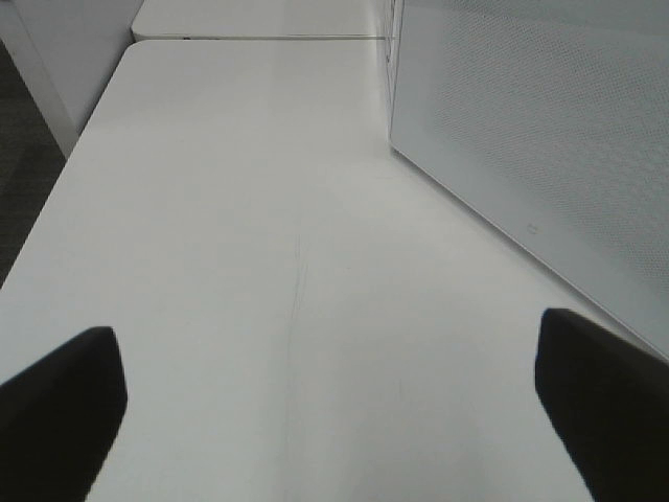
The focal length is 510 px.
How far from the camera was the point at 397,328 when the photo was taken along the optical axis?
1.348ft

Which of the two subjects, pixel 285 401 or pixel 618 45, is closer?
pixel 618 45

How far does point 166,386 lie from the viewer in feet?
1.253

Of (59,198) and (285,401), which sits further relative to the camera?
(59,198)

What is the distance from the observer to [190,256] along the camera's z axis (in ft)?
1.514

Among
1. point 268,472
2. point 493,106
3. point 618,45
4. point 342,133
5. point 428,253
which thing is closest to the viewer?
point 618,45

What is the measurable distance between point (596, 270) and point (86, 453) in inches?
15.25

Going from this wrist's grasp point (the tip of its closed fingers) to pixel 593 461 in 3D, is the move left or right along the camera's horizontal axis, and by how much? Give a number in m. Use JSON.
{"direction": "right", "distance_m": 0.051}

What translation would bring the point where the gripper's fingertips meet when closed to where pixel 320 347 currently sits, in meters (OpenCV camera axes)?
(-0.009, 0.061, 0.280)

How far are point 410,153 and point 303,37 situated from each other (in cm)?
28.7

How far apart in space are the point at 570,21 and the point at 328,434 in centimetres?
31.1

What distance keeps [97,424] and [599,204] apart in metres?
0.355

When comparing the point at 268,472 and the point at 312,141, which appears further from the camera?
the point at 312,141

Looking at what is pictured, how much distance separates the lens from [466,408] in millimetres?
368

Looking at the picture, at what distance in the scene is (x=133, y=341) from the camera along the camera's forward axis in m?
0.407

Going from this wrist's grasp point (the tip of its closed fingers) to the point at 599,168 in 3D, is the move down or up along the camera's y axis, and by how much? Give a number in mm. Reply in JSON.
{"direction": "up", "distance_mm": 72}

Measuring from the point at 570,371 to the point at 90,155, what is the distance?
554 mm

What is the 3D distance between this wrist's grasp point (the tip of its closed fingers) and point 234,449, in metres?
0.268

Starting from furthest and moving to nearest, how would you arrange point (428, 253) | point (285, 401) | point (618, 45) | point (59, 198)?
point (59, 198), point (428, 253), point (285, 401), point (618, 45)

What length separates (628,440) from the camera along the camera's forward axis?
0.294 feet

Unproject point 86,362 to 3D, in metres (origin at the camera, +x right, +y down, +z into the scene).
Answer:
(-0.049, 0.027, 0.104)

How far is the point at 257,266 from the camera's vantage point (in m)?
0.453

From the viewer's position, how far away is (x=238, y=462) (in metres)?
0.346

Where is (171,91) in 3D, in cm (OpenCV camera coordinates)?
(-19.6, -16.6, 63.2)

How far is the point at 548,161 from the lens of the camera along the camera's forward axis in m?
0.387

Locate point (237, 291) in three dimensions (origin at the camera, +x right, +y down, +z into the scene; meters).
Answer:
(-0.080, 0.053, 0.436)

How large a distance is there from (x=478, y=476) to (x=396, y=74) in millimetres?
342
